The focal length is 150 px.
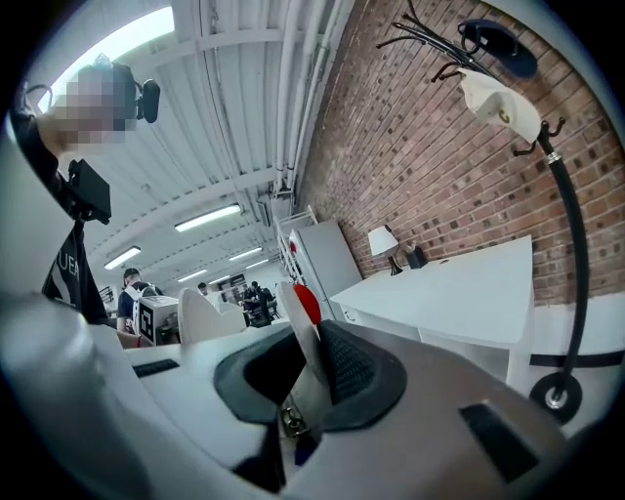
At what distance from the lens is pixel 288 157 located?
1.83 metres

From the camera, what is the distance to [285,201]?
2.99 metres

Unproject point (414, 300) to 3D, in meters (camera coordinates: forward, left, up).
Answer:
(0.516, -0.409, -0.206)

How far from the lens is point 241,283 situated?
4.29m

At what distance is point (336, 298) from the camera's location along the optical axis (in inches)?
45.03

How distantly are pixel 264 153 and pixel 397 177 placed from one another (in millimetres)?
1997

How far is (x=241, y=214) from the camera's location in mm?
2570

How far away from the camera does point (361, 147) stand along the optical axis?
103.6 cm

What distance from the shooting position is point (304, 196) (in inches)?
104.86

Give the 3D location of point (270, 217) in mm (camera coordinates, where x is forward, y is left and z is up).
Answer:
(3435, 1035, 785)

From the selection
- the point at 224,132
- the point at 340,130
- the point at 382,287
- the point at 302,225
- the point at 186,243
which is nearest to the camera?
the point at 382,287

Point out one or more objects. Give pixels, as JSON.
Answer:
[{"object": "table", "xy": [459, 284]}]

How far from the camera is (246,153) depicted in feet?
6.05

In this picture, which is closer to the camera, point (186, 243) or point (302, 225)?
point (302, 225)

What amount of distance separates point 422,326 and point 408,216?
0.82m

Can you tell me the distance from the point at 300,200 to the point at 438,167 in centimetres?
259.7

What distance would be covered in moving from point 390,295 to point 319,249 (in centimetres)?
101.1

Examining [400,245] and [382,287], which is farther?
[400,245]
